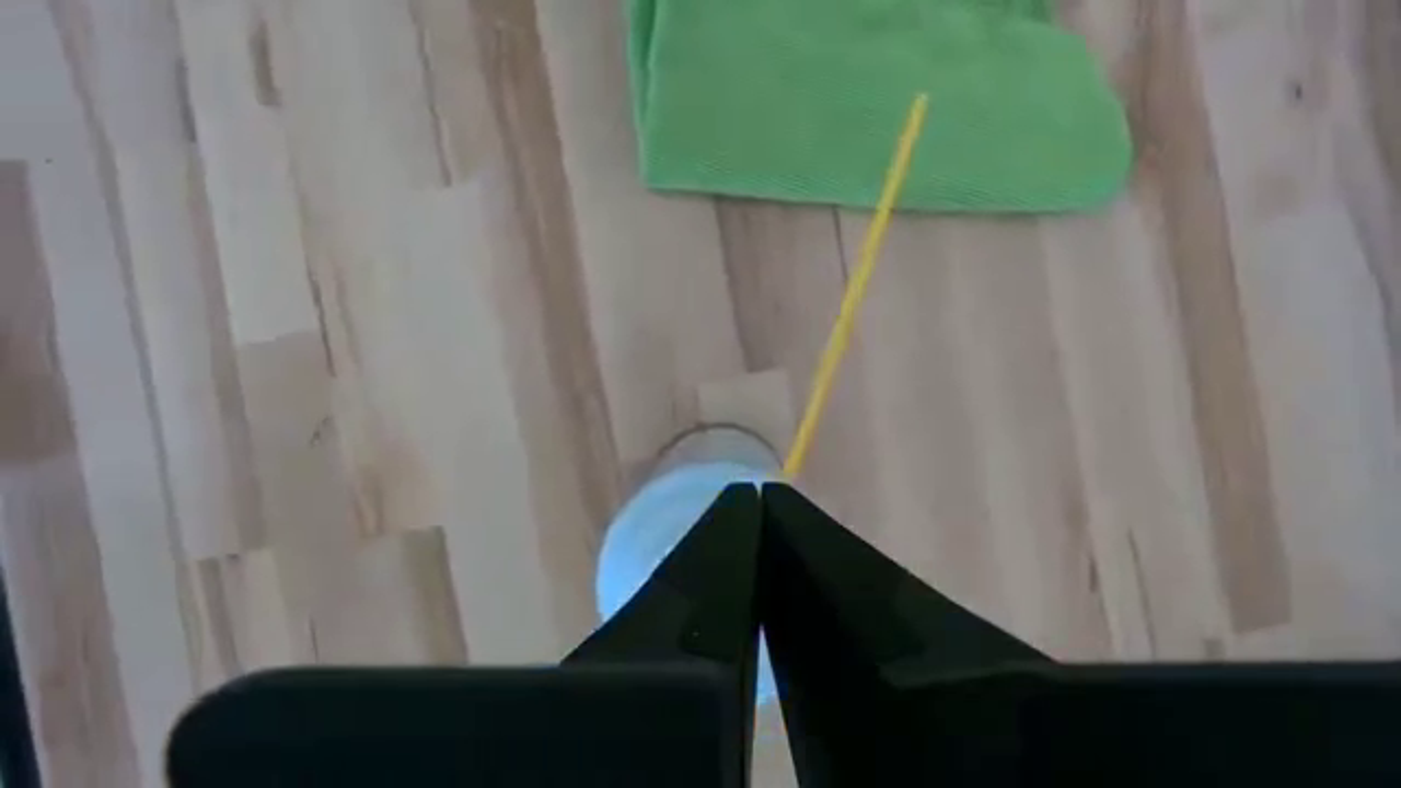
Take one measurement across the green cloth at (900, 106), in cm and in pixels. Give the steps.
Physical span ~ 22.1 cm
Endpoints: (633, 106), (1119, 106)
Span in pixels = 1119 - 633 = 486 px
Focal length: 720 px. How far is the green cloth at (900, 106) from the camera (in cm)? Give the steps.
Depth = focal length * physical span / span in pixels = 720 * 22.1 / 486 = 32.7 cm
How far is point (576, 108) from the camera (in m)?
0.35
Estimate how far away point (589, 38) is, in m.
0.35
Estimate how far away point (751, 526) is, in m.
0.09
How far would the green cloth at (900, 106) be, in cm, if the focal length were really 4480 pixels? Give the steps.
Depth = focal length * physical span / span in pixels = 4480 * 22.1 / 486 = 203.7 cm
